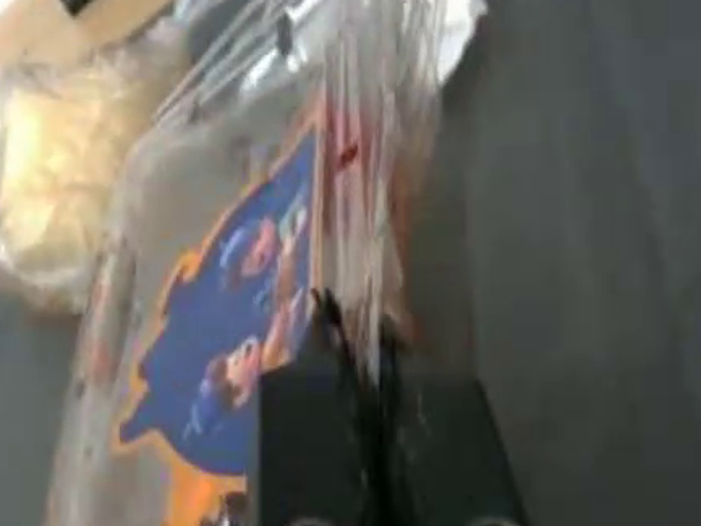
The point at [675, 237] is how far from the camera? 18.5 centimeters
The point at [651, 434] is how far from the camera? 16.2 centimeters
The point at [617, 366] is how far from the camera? 17.5 centimeters
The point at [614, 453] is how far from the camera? 16.4 centimeters
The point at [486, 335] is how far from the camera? 19.8 centimeters
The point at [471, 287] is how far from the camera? 20.9 centimeters
